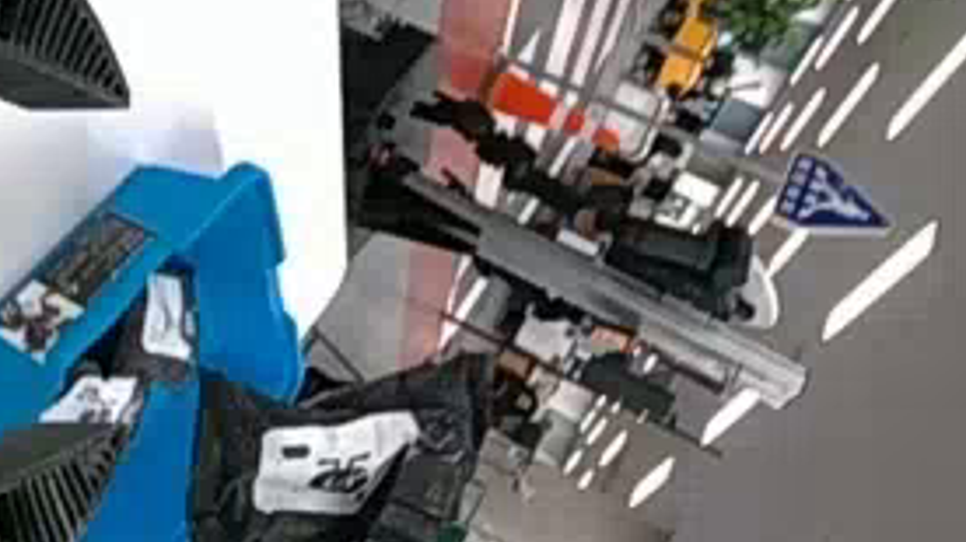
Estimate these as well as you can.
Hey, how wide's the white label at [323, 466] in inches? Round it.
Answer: 2in
